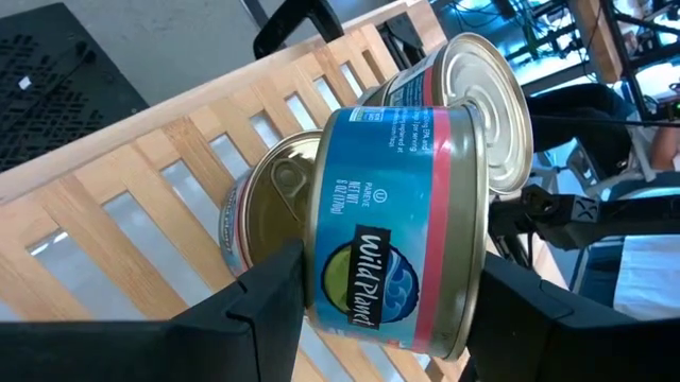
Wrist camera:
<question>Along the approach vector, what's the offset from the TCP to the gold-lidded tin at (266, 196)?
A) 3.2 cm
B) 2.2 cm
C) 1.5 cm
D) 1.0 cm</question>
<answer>A)</answer>
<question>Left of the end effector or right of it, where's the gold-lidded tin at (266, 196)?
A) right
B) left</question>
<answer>B)</answer>
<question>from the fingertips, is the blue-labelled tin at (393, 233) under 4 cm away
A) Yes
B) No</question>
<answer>A)</answer>
